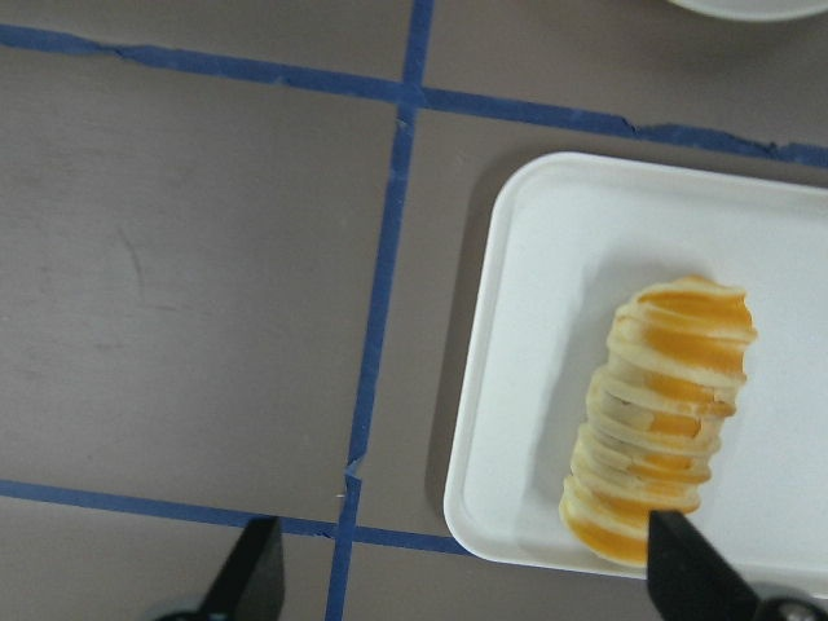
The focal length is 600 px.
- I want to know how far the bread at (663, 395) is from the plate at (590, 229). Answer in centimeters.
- 8.8 cm.
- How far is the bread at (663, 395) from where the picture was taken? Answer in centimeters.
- 27.9 cm.
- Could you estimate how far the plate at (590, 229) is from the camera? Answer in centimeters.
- 30.1 cm.
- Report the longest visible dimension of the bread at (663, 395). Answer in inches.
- 5.7 in.
